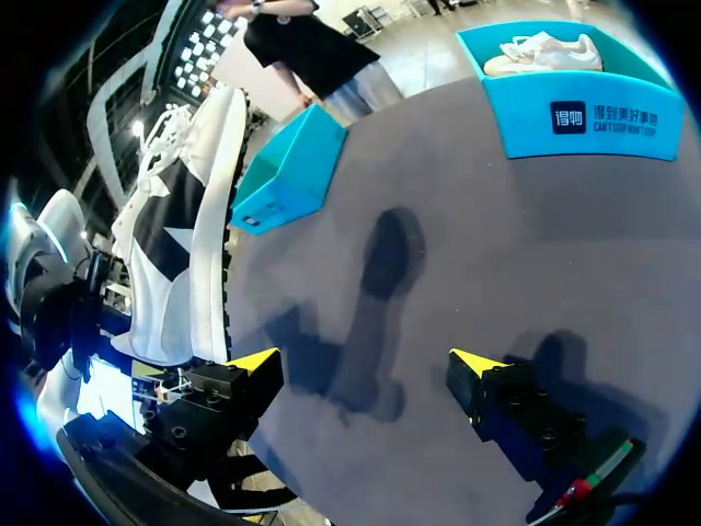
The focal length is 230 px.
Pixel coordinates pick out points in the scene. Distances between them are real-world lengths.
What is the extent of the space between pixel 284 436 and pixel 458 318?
1.340 feet

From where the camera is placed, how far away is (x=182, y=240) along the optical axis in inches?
5.10

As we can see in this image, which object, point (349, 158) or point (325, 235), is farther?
point (349, 158)

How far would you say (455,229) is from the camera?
29.9 centimetres

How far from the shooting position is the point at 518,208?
24.7 cm

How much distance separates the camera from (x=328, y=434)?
30.3 centimetres

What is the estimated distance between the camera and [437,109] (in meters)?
0.41

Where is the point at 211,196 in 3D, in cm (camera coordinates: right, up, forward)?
(-11.5, 5.4, 13.8)

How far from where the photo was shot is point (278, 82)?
12.278 ft

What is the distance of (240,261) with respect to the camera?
0.78 metres

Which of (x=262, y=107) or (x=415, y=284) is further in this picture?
(x=262, y=107)

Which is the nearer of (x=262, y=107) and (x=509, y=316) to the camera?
(x=509, y=316)

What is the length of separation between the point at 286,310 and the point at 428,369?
13.20 inches

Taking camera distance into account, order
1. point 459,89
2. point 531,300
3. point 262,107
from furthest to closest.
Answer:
point 262,107 → point 459,89 → point 531,300

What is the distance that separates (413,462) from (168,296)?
12.59 inches

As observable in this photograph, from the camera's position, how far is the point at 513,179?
26.2 cm

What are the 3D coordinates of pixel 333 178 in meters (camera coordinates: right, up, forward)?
(-0.082, 0.231, 0.547)

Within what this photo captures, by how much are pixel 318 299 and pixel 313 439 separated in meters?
0.26

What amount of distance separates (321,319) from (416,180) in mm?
298

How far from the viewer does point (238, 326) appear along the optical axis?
0.62m

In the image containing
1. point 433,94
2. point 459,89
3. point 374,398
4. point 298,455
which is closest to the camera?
point 374,398

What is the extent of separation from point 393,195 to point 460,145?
0.16 metres

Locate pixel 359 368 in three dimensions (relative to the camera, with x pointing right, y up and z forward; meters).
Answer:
(-0.009, -0.146, 0.316)
